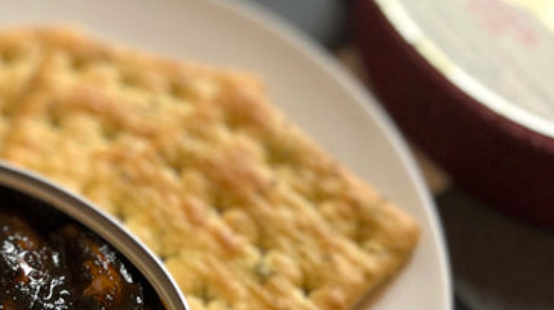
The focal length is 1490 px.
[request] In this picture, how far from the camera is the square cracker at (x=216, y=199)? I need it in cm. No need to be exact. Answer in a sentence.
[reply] The square cracker at (x=216, y=199) sits about 35 cm away.
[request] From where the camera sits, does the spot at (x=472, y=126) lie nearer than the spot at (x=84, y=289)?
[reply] no
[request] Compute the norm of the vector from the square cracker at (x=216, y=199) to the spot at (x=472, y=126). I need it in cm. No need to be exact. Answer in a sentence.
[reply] They're about 7 cm apart.
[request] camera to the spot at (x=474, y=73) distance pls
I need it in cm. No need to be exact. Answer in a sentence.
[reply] The depth is 37 cm.
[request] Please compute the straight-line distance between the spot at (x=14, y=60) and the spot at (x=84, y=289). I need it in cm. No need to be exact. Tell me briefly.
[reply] 10 cm or so.
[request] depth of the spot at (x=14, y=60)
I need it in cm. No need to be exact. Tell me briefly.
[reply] Depth: 38 cm.
